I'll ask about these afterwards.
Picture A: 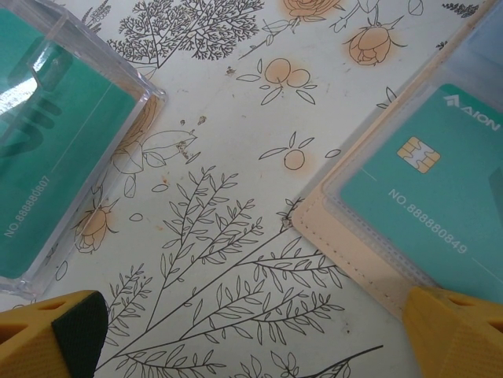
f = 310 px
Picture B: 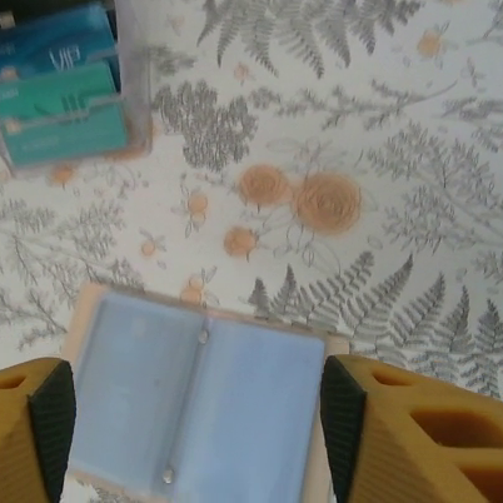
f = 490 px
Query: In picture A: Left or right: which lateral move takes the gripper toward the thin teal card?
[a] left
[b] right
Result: b
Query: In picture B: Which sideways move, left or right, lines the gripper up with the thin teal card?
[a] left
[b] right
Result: a
